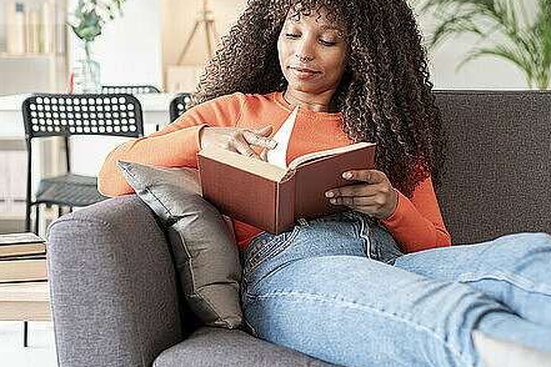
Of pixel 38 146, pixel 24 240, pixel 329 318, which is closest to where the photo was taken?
pixel 329 318

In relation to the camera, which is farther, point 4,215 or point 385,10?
point 4,215

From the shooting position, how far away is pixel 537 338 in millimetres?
1271

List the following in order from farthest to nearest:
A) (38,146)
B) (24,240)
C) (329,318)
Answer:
(38,146), (24,240), (329,318)

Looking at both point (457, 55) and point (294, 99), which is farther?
point (457, 55)

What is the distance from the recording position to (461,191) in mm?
2141

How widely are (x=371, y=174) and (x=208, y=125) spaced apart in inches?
15.4

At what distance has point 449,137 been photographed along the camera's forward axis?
216 cm

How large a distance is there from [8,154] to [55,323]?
3.27 m

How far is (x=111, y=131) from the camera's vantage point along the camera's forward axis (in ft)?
9.77

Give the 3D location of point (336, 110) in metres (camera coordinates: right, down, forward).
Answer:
(0.13, -0.16, 2.04)

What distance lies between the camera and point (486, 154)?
2.15 metres

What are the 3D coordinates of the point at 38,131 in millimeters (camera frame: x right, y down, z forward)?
(-774, -169, 3021)

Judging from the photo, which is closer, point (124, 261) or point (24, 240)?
point (124, 261)

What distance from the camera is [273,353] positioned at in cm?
153

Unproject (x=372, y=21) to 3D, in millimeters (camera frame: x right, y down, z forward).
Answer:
(208, -346, 1982)

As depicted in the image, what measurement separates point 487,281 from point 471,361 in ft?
0.71

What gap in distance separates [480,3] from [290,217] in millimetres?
3099

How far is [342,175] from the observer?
1.68 meters

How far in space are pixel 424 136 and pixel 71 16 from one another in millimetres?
3179

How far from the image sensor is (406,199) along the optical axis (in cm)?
186

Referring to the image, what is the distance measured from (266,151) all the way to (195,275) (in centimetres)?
26

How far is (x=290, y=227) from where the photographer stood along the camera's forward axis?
5.62ft
